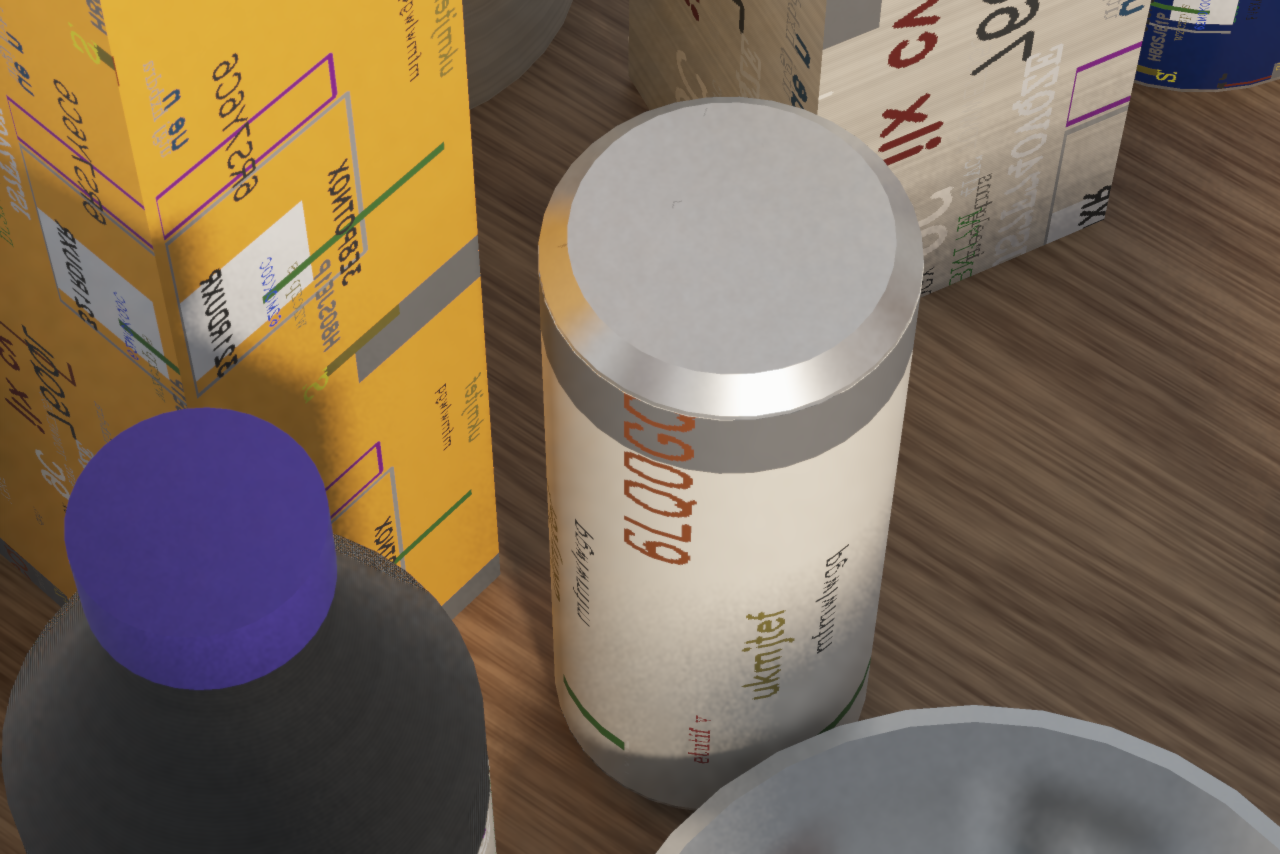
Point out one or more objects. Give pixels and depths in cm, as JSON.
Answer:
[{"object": "can", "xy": [720, 433], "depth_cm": 45.2}]

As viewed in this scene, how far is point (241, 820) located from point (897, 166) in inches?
8.40

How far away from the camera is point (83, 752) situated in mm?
405

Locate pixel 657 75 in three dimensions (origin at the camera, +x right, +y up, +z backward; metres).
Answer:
(0.003, 0.065, -0.620)

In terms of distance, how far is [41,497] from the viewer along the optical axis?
1.773ft

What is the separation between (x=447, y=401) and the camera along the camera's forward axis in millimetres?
521

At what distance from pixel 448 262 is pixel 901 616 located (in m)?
0.128

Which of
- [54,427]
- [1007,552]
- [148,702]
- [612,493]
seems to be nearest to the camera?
[148,702]

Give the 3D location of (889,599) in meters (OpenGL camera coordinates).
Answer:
(0.043, -0.030, -0.581)

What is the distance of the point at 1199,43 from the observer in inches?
24.41

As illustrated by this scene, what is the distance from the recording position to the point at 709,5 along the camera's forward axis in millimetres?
575

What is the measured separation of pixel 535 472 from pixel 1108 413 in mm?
103

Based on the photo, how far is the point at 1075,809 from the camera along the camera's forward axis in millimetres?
539

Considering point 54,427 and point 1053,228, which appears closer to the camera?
point 54,427

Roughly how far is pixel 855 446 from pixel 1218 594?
0.448ft

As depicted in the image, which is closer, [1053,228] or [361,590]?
[361,590]

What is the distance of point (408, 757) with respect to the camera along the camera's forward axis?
41.2 centimetres

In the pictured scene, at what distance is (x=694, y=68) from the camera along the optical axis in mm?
598
